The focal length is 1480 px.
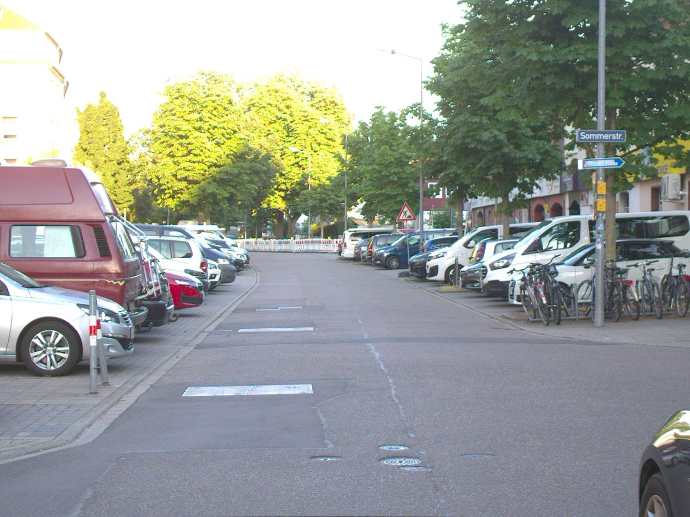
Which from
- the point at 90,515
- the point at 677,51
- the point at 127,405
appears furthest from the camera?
the point at 677,51

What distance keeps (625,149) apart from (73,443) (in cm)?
1859

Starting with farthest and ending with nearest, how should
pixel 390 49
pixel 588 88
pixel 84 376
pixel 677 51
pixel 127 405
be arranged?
pixel 390 49 > pixel 588 88 > pixel 677 51 > pixel 84 376 > pixel 127 405

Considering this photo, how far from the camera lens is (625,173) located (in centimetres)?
2789

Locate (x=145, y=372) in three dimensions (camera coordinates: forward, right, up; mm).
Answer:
(17015, -2299, -1302)

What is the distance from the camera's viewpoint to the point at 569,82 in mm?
26689

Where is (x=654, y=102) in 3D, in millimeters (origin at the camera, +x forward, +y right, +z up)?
(29270, 6120, 3074)

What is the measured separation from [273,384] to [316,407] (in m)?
2.21

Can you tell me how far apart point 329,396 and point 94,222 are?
5.99 meters

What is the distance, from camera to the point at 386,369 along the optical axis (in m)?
17.1

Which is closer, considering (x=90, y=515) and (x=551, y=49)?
(x=90, y=515)

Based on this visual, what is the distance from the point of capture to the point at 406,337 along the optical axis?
22.3 meters

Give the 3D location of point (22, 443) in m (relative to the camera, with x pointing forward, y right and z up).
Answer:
(11.11, -2.43, -1.39)

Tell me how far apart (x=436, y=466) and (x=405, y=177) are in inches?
2754

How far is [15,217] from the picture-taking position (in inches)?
749

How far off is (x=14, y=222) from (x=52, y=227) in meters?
0.53

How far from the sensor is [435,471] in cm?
959

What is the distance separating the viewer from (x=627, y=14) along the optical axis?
26.6m

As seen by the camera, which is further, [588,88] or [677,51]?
[588,88]

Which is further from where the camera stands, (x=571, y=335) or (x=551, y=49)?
(x=551, y=49)

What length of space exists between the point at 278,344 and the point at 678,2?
9.71 metres

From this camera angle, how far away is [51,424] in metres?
12.3

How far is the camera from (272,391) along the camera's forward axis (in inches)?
585
